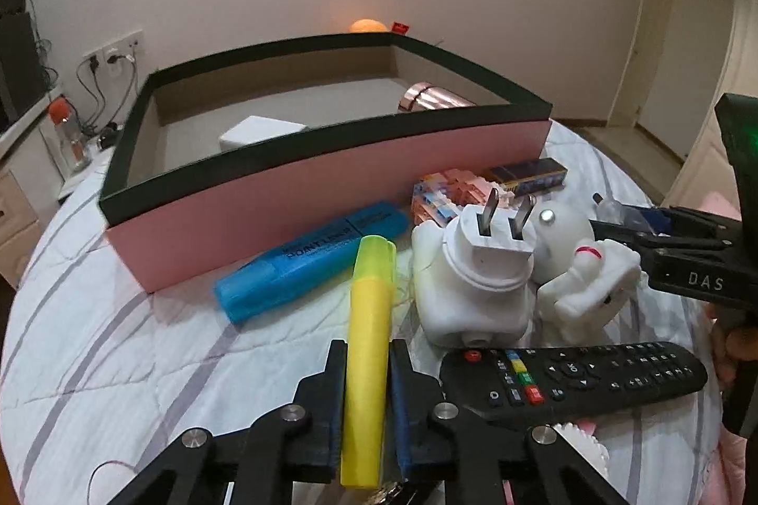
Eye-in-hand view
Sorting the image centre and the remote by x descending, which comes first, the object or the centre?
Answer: the object
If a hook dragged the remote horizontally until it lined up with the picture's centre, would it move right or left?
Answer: left
